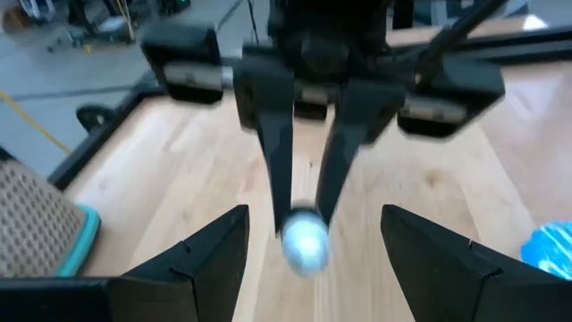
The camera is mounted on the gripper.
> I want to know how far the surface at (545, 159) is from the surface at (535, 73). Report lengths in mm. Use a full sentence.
A straight line from the surface at (545, 159) to the surface at (535, 73) would be 179 millimeters long.
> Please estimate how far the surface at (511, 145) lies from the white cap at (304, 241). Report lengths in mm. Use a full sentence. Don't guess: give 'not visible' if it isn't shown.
The Euclidean distance from the surface at (511, 145) to the white cap at (304, 241) measures 323 millimeters.
